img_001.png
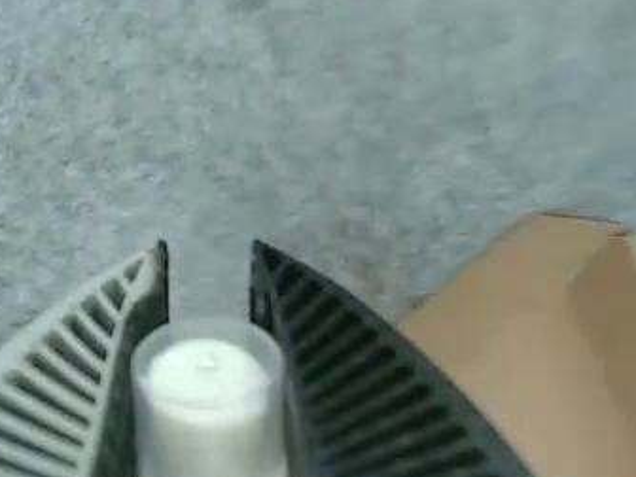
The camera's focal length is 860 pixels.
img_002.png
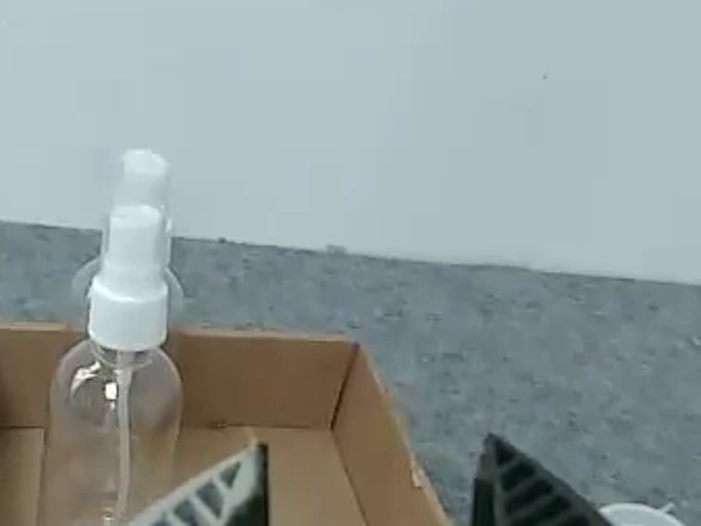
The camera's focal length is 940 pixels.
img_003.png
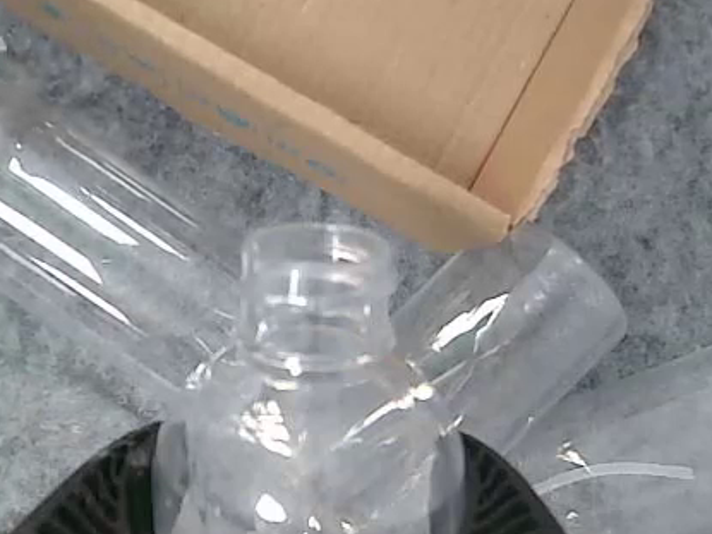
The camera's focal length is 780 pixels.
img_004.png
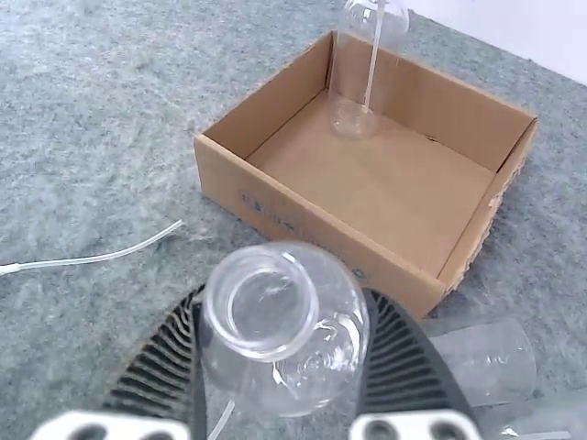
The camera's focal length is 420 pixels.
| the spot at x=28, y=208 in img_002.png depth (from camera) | 26.1 in. |
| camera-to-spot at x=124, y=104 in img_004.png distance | 12.6 in. |
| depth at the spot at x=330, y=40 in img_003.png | 8.3 in. |
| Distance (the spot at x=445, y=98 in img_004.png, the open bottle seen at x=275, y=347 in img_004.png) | 9.7 in. |
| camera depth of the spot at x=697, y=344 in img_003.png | 8.7 in. |
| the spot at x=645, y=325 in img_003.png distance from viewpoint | 8.6 in. |
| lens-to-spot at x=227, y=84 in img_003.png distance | 6.2 in. |
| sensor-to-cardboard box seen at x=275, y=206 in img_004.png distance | 8.9 in. |
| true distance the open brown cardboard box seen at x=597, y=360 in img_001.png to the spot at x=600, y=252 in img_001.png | 2.8 in. |
